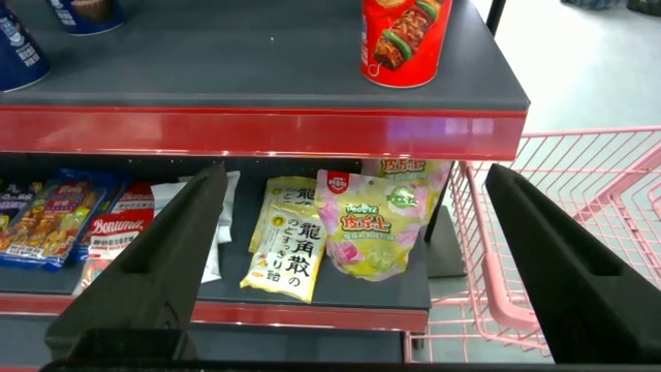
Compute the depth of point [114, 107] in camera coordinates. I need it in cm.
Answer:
Close to 26.7 centimeters.
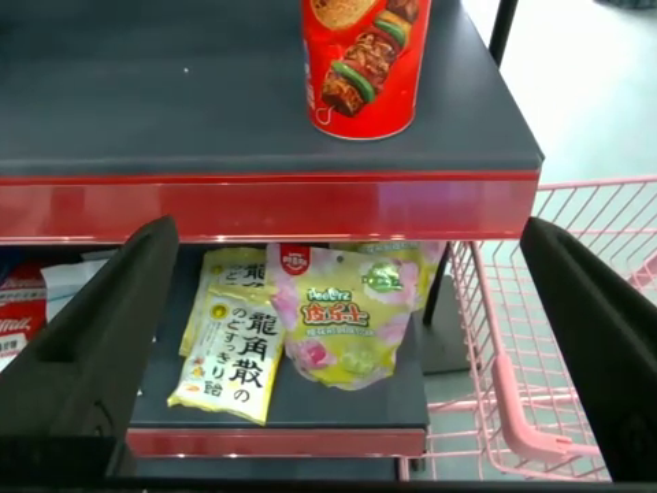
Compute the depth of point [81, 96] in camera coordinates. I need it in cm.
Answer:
Close to 29.9 centimeters.
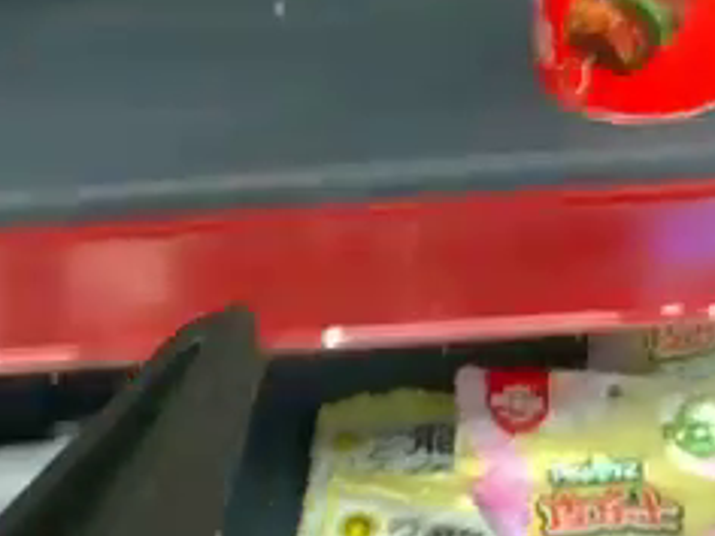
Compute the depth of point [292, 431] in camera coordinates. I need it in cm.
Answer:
Close to 78.9 centimeters.
